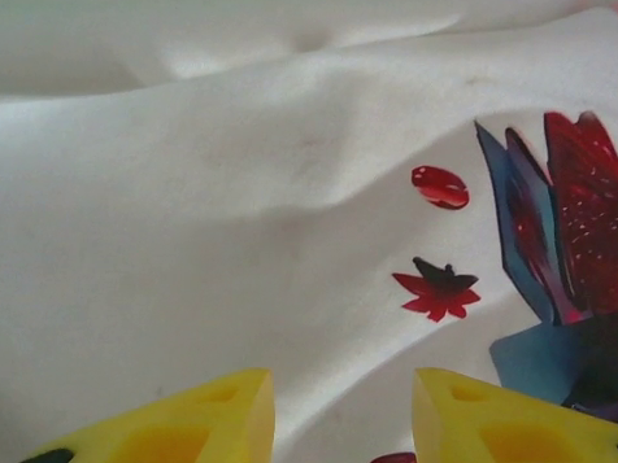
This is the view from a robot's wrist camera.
distance camera to point x=569, y=361 ... 14 cm.
point x=294, y=184 distance to camera ... 13 cm.
camera proximity point x=118, y=99 vs point x=540, y=453 ... Point x=540, y=453.
